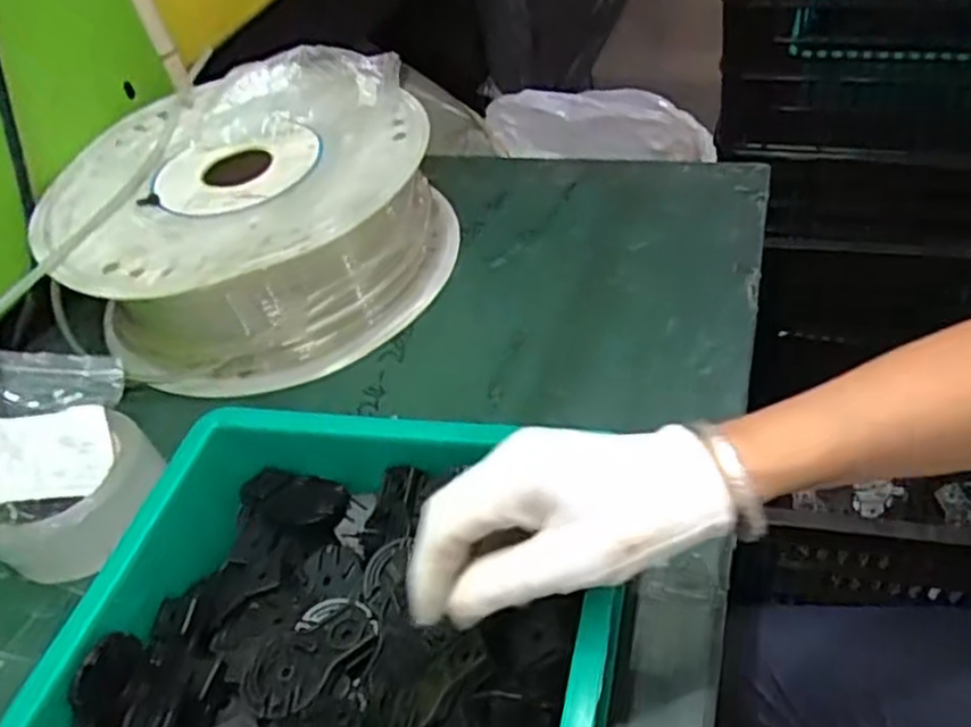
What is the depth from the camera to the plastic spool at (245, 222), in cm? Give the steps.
Opposite edges: (52, 282), (430, 130)
Real size across the view: about 34.1 cm
Apparent size = sqrt((430 - 52)^2 + (282 - 130)^2) = 407 px
Focal length: about 790 px
Distance from the camera = focal length * real size / apparent size = 790 * 34.1 / 407 = 66.2 cm
